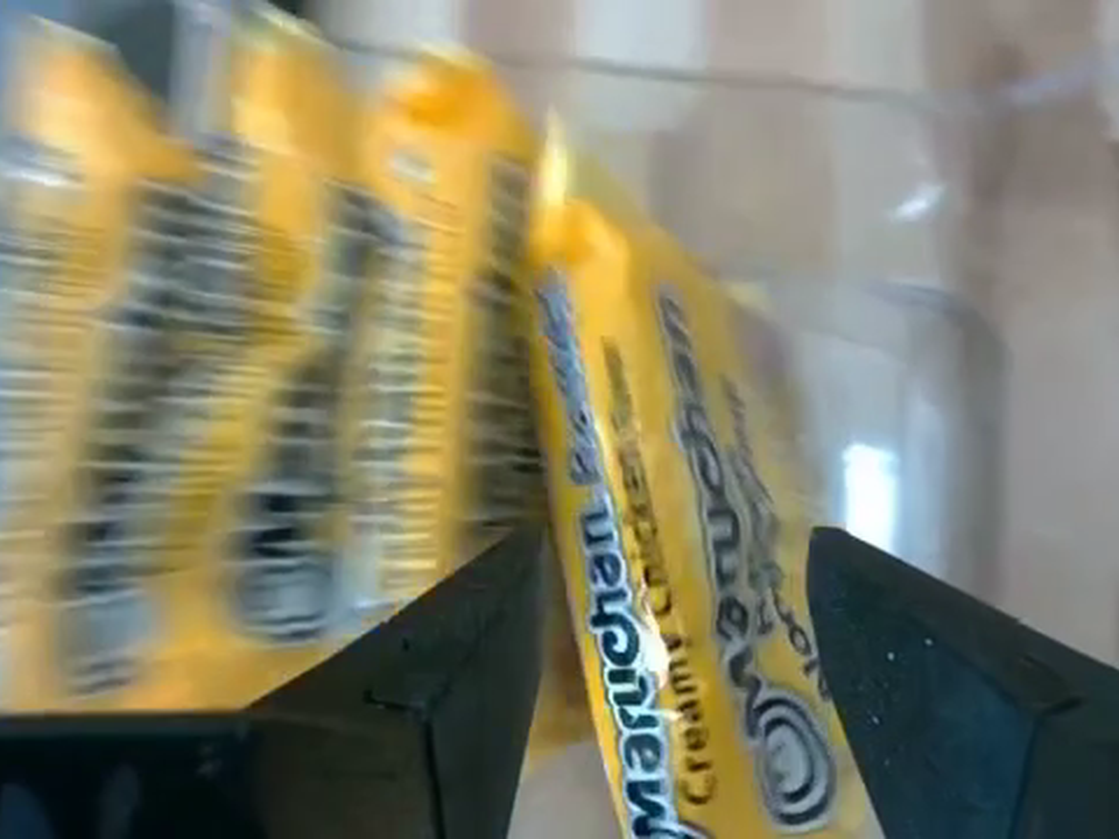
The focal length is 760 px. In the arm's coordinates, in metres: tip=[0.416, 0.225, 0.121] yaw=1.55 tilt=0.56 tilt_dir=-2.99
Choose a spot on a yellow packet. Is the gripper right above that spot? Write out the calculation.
Yellow packet: pixel (660, 537)
Going straight down, the gripper lands at: (682, 561)
Error right in the image ≈ -0.004 m
Error up in the image ≈ 0.004 m
Image right, in the arm's axes = (cos(yaw), sin(yaw)) = (cos(1.55), sin(1.55)) = (0.021, 1.000)
Image up, in the arm's axes = (-sin(yaw), cos(yaw)) = (-1.000, 0.021)
Move = error right × image right + error up × image up = -0.004 × (0.021, 1.000) + 0.004 × (-1.000, 0.021) = (-0.004, -0.004) m
Target = tip + move = (0.416, 0.225) + (-0.004, -0.004) = (0.412, 0.221) m
Length of the move = √((-0.004)² + (-0.004)²) = 0.006 m
Lined up (within 0.02 m)? 0.006 < 0.02, so yes
